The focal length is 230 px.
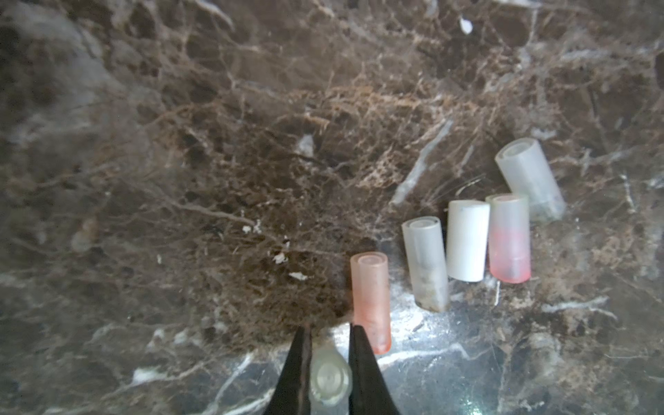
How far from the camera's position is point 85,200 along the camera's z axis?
0.262 ft

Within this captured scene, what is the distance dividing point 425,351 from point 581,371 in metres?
0.110

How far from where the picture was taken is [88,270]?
8.3cm

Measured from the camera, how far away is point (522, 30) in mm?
103

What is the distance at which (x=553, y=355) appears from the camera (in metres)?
0.134

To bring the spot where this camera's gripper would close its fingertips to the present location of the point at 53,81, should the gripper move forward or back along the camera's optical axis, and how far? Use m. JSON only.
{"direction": "back", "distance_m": 0.022}

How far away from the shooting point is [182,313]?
9.1 cm

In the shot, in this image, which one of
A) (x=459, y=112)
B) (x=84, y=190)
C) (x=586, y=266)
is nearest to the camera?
(x=84, y=190)

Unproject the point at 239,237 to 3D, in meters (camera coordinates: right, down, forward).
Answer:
(-0.035, 0.011, 0.091)

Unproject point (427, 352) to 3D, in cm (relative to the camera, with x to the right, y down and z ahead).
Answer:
(4.9, 6.8, 11.6)

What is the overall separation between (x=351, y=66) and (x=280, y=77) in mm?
28

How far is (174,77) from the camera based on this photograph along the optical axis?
0.080m

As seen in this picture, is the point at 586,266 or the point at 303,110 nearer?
the point at 303,110

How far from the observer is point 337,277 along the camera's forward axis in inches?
3.99

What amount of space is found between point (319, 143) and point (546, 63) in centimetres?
11.2

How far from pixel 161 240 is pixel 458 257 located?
11.8 cm

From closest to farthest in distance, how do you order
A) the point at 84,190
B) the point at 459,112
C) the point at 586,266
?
the point at 84,190 → the point at 459,112 → the point at 586,266

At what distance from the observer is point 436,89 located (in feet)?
0.323

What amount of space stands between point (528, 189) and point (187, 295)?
0.149 meters

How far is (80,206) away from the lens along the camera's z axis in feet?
0.261

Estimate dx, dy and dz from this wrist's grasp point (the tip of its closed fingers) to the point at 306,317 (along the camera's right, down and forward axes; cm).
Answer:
(-1.0, -0.6, 0.6)

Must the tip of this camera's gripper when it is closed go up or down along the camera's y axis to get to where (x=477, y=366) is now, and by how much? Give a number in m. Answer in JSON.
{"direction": "down", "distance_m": 0.029}

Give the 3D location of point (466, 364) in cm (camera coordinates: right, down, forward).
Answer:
(7.2, 7.8, 12.2)

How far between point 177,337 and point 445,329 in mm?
121

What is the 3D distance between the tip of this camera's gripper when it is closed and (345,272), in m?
0.026
